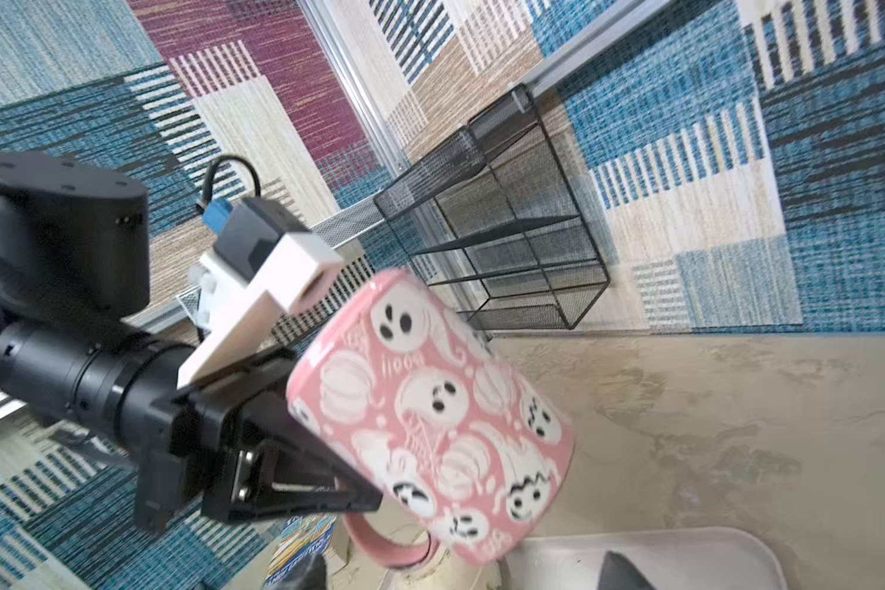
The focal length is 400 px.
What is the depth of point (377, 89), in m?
0.798
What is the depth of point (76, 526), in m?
0.612
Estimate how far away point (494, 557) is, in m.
0.176
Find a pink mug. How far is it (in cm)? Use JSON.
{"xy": [425, 411], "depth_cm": 16.3}
